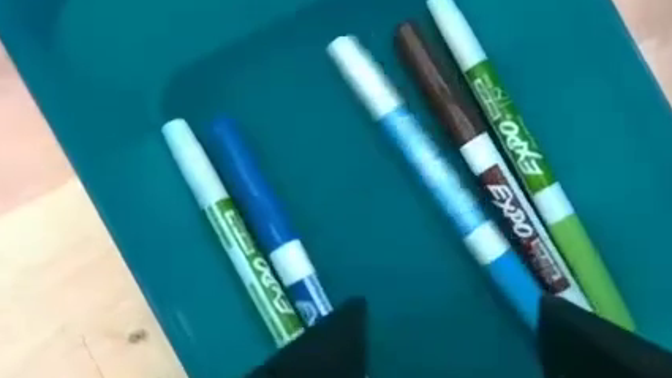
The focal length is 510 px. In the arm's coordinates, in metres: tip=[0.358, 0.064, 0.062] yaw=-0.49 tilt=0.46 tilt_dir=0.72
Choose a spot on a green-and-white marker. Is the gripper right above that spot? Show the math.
Green-and-white marker: at (546, 193)
Spot straight below the gripper: (395, 295)
Offset right in the picture ≈ 0.053 m
Offset up in the picture ≈ 0.035 m
Picture right, in the arm's axes = (cos(yaw), sin(yaw)) = (cos(-0.49), sin(-0.49)) = (0.882, -0.471)
Picture up, in the arm's axes = (-sin(yaw), cos(yaw)) = (0.471, 0.882)
Move = offset right × picture right + offset up × picture up = 0.053 × (0.882, -0.471) + 0.035 × (0.471, 0.882) = (0.063, 0.006) m
Target = tip + move = (0.358, 0.064) + (0.063, 0.006) = (0.421, 0.070) m
Length of the move = √(0.063² + 0.006²) = 0.063 m
Lined up (within 0.02 m)? 0.063 ≥ 0.02, so no
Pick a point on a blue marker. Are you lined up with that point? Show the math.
Blue marker: at (250, 193)
Spot straight below the gripper: (395, 295)
Offset right in the picture ≈ -0.050 m
Offset up in the picture ≈ 0.034 m
Picture right, in the arm's axes = (cos(yaw), sin(yaw)) = (cos(-0.49), sin(-0.49)) = (0.882, -0.471)
Picture up, in the arm's axes = (-sin(yaw), cos(yaw)) = (0.471, 0.882)
Move = offset right × picture right + offset up × picture up = -0.050 × (0.882, -0.471) + 0.034 × (0.471, 0.882) = (-0.028, 0.054) m
Target = tip + move = (0.358, 0.064) + (-0.028, 0.054) = (0.330, 0.118) m
Length of the move = √((-0.028)² + 0.054²) = 0.061 m
Lined up (within 0.02 m)? 0.061 ≥ 0.02, so no
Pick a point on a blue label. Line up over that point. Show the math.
Blue label: at (462, 206)
Spot straight below the gripper: (395, 295)
Offset right in the picture ≈ 0.023 m
Offset up in the picture ≈ 0.031 m
Picture right, in the arm's axes = (cos(yaw), sin(yaw)) = (cos(-0.49), sin(-0.49)) = (0.882, -0.471)
Picture up, in the arm's axes = (-sin(yaw), cos(yaw)) = (0.471, 0.882)
Move = offset right × picture right + offset up × picture up = 0.023 × (0.882, -0.471) + 0.031 × (0.471, 0.882) = (0.035, 0.017) m
Target = tip + move = (0.358, 0.064) + (0.035, 0.017) = (0.393, 0.081) m
Length of the move = √(0.035² + 0.017²) = 0.039 m
Already lined up (within 0.02 m)? 0.039 ≥ 0.02, so no
